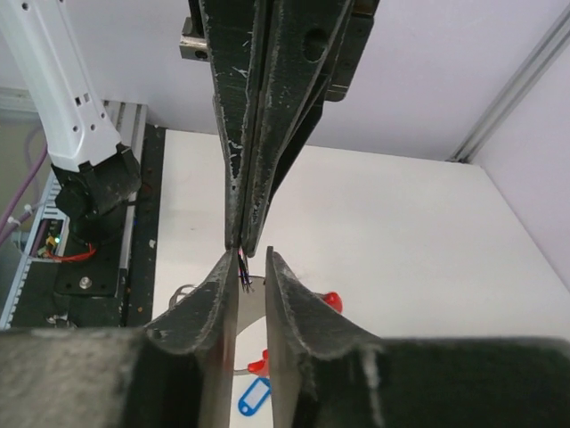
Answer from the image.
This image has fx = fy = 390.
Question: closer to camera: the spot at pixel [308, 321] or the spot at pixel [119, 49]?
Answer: The spot at pixel [308, 321].

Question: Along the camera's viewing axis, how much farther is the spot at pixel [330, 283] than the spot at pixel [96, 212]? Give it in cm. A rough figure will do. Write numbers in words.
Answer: Sixteen centimetres.

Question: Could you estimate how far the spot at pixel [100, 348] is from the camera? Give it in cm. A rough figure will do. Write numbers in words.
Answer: Three centimetres.

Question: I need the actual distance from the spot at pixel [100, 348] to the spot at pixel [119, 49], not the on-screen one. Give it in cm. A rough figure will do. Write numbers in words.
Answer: Seventy-two centimetres.

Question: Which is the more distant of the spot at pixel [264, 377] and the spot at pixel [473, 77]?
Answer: The spot at pixel [473, 77].

